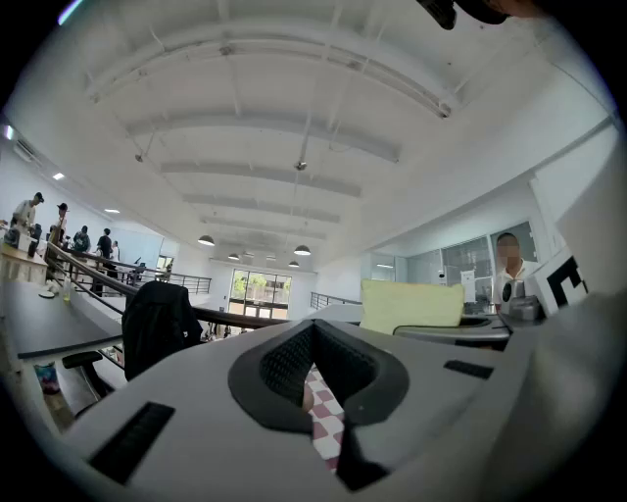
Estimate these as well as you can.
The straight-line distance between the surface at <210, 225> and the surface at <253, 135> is 367 cm.
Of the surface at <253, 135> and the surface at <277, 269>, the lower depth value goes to the surface at <253, 135>.
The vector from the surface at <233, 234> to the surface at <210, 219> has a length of 102 cm.
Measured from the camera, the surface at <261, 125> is 157 cm away.
